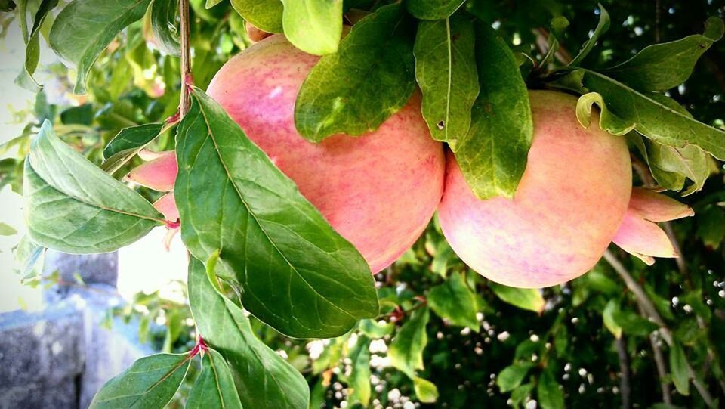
dist the green leaf located at (265, 231) to the ripe pink pomegranate located at (334, 166) (mm):
32
the green leaf located at (265, 231) distance from viewpoint (mm):
257
distance camera to the ripe pink pomegranate located at (334, 166) (mm):
273
the spot at (57, 217) z-depth (mm):
295
the cluster of two fruits distance to camera (mm):
297
